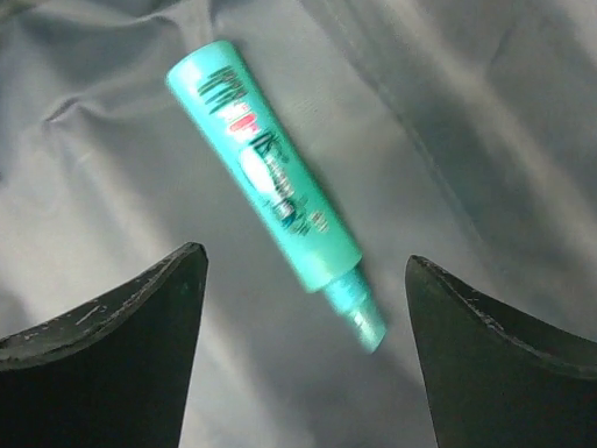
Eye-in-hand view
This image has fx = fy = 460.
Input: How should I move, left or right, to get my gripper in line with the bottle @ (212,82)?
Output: Left
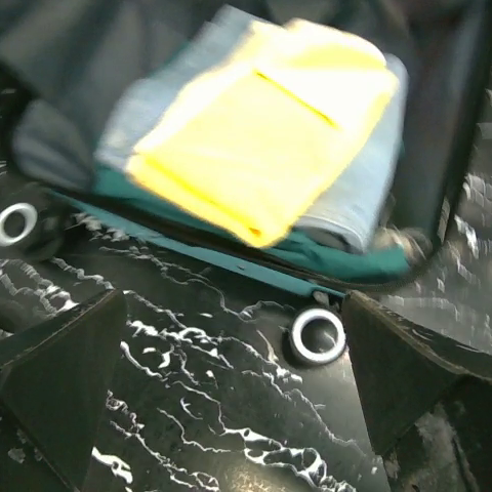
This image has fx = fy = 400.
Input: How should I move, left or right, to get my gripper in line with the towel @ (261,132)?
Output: Right
